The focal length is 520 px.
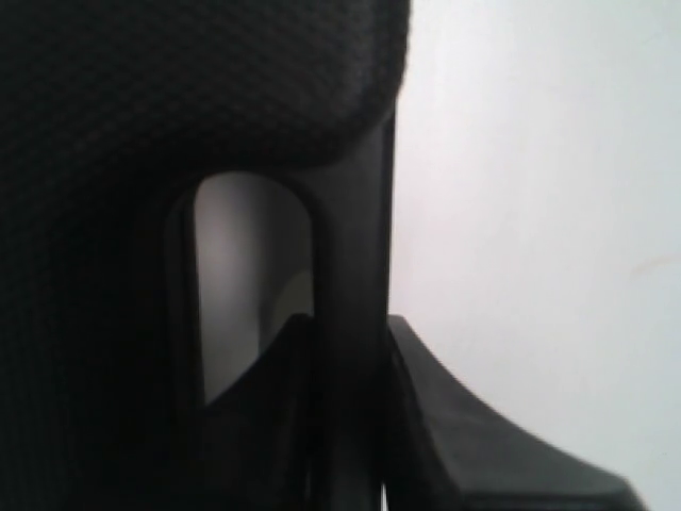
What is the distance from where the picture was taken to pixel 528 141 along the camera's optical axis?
0.465 ft

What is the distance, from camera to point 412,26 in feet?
0.427

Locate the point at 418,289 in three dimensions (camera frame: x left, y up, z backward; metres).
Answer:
(-0.023, -0.016, -0.150)

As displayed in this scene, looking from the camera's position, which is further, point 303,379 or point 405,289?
point 405,289

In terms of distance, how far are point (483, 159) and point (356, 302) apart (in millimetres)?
74

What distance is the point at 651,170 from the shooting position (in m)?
0.149

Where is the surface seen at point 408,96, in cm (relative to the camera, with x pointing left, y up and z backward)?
(-1.8, 3.5, -13.4)

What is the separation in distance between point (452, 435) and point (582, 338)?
11.1 centimetres

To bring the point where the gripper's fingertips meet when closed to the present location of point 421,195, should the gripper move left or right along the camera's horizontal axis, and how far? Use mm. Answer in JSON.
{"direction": "right", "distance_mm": 21}

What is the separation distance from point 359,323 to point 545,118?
8.7 centimetres

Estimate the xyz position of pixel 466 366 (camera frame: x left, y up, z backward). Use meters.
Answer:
(-0.038, -0.040, -0.158)

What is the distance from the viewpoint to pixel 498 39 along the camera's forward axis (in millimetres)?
134

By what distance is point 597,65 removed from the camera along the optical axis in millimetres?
139

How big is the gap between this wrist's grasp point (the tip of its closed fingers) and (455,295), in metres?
0.048

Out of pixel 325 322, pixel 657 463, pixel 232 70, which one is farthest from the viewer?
pixel 657 463

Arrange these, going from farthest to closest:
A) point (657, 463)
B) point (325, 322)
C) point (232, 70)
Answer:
point (657, 463), point (325, 322), point (232, 70)

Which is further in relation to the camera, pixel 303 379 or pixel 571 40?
pixel 571 40

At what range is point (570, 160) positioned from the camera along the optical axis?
14.5 cm

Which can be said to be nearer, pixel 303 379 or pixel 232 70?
pixel 232 70

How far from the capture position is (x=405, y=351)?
0.097 m

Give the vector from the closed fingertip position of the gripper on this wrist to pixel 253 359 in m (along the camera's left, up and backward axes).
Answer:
(0.025, -0.001, -0.026)

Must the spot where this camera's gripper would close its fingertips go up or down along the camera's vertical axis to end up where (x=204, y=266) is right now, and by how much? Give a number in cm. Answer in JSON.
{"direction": "up", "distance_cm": 2.5}

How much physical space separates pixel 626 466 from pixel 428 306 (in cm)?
9.4

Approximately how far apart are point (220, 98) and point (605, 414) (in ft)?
0.534

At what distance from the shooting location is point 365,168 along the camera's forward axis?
78mm

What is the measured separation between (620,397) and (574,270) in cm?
4.9

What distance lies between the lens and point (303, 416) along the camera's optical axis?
74 mm
